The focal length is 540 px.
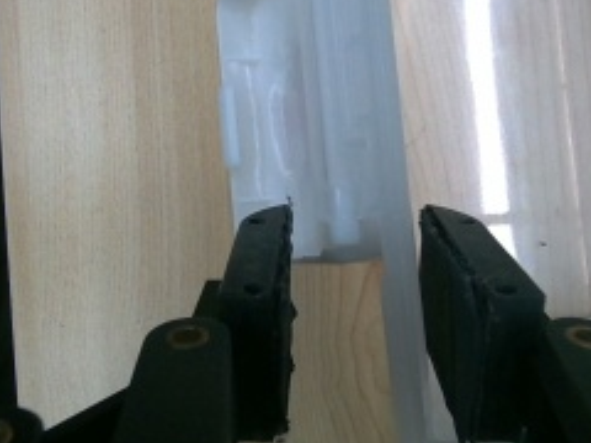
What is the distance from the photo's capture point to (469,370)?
0.08 metres

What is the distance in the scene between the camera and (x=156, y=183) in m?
0.19

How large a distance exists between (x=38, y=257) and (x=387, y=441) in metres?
0.14

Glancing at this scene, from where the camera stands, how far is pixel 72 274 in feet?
0.62

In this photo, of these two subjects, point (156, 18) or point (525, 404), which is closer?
point (525, 404)

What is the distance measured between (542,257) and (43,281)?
0.17 meters

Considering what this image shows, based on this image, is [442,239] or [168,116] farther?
[168,116]

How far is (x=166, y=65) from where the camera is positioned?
18.7cm

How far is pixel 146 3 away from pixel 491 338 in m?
0.17

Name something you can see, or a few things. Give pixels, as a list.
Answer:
- white latch (309,107)

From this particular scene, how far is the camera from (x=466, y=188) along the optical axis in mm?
173

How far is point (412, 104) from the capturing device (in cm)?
17.6

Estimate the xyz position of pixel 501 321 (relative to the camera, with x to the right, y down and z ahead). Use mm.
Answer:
(28, 13, 71)

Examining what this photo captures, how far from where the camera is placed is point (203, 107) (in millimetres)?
185

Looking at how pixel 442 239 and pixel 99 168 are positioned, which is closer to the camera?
pixel 442 239

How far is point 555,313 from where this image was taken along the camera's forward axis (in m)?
0.17

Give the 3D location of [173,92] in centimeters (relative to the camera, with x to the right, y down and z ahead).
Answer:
(-4.2, -4.5, 18.6)

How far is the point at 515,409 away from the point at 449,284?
0.02 m
